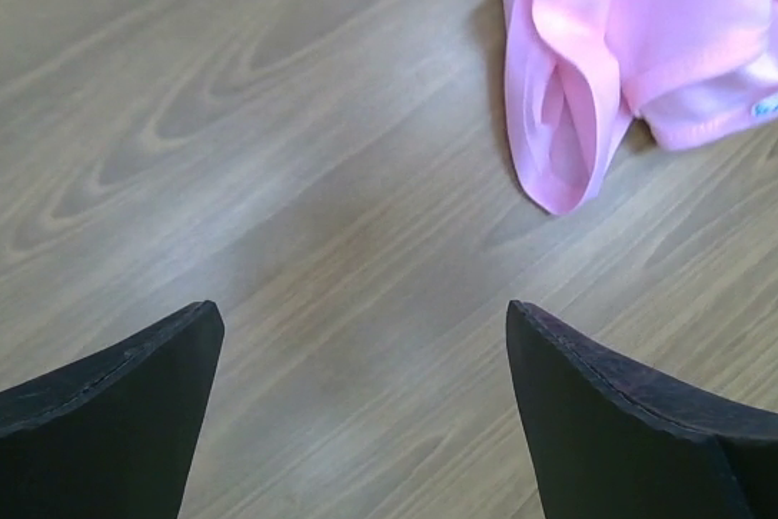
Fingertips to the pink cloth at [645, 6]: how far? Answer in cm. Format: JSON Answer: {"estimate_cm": 23.2}
